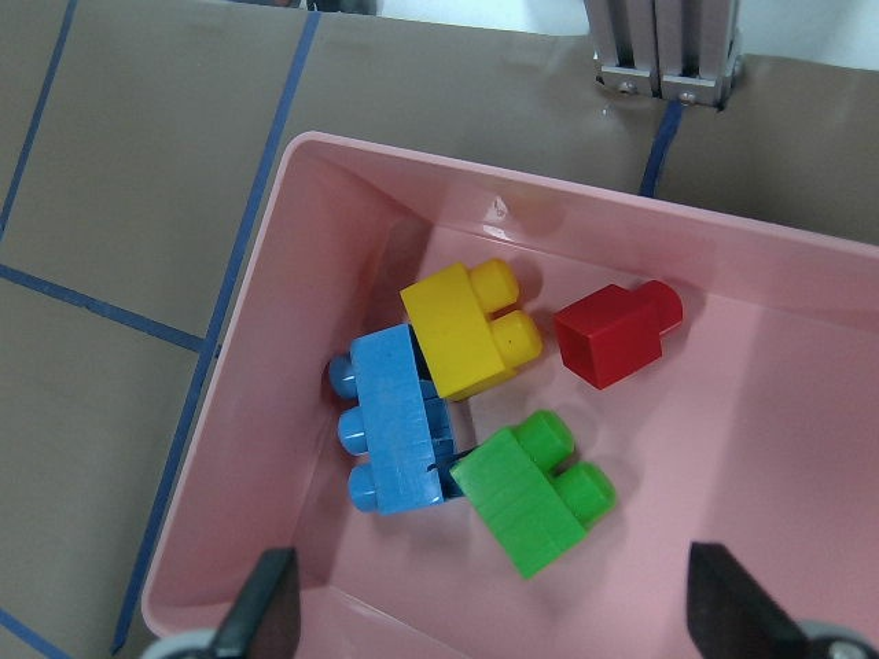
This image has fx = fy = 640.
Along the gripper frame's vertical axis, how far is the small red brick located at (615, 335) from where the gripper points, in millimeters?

Up by 40 mm.

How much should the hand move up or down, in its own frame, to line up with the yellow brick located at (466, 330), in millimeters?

Up by 39 mm.

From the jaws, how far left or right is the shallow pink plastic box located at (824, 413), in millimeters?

Right by 165 mm.

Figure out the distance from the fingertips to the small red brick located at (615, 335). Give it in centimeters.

15.7 cm.

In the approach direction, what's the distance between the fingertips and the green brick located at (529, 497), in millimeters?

140 mm.

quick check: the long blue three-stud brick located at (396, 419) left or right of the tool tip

Left.

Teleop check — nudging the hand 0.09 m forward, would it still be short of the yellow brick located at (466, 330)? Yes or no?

Yes.

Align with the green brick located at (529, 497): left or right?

Right.

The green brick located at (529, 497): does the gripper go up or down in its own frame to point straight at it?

Down.

